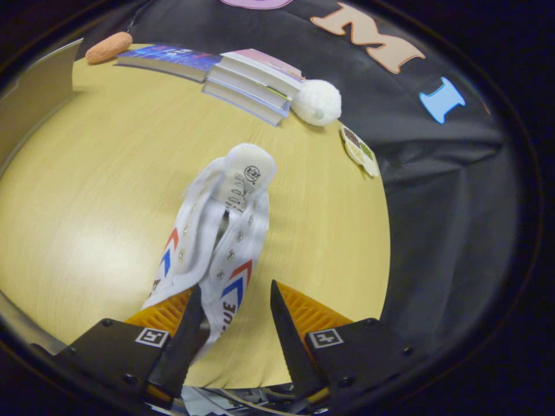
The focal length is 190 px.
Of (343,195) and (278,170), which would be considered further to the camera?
(343,195)

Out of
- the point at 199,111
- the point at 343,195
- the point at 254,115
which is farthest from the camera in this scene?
the point at 343,195

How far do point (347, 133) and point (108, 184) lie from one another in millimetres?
578

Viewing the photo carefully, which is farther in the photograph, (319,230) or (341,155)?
(341,155)

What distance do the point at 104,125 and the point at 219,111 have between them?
189mm

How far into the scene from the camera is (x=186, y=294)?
0.11 m

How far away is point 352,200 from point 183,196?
0.32m

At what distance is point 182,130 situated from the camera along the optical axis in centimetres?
21.9

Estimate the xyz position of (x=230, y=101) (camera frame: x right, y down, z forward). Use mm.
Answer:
(-77, -228, 291)

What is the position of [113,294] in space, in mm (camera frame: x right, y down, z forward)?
(-151, 95, 109)

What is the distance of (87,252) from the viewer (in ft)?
0.35

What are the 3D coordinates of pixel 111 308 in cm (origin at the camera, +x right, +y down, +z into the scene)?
(-15.2, 11.1, 10.1)

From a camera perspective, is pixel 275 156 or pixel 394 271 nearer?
pixel 275 156

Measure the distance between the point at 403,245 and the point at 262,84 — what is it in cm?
89.2

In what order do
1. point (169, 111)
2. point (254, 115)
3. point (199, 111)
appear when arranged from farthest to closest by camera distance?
point (254, 115) > point (199, 111) > point (169, 111)

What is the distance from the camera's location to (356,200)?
39.3cm

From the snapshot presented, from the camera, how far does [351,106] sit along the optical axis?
584 mm

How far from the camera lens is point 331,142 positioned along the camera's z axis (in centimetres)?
43.8

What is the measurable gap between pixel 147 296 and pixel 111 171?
161mm

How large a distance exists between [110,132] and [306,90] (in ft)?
1.21

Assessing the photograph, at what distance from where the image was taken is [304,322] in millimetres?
87

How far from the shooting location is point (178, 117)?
22.4cm

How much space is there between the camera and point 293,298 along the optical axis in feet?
0.39
